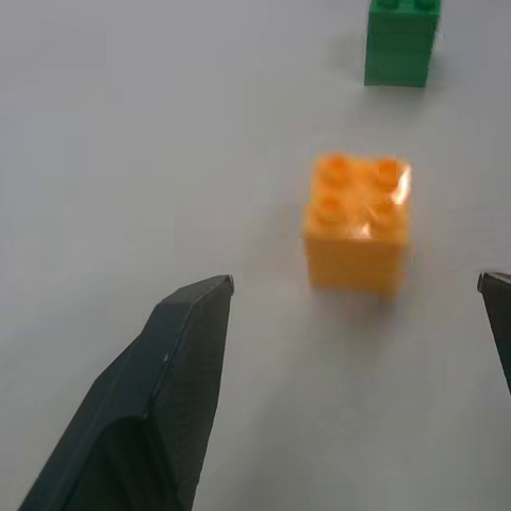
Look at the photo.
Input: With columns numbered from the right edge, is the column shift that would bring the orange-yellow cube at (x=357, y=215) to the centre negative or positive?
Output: positive
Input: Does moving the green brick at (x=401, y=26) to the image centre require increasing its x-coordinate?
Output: no
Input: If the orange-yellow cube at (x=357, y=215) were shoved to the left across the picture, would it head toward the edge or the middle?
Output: the middle
